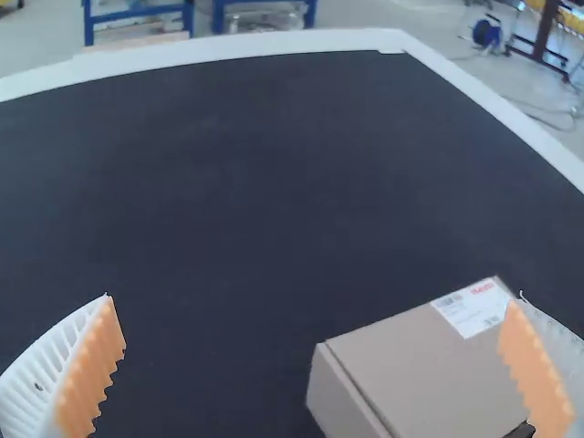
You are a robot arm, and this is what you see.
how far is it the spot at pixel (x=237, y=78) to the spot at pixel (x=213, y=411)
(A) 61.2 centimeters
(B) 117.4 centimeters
(A) 61.2 centimeters

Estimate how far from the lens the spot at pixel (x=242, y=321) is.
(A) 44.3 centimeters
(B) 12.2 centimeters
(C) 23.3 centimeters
(A) 44.3 centimeters

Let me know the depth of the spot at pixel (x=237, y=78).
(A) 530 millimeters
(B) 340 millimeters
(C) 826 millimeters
(C) 826 millimeters

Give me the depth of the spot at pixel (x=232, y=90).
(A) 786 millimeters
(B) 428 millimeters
(A) 786 millimeters

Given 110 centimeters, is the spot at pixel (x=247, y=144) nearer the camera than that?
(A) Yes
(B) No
(A) Yes

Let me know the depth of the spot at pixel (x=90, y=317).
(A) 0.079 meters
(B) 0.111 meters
(B) 0.111 meters

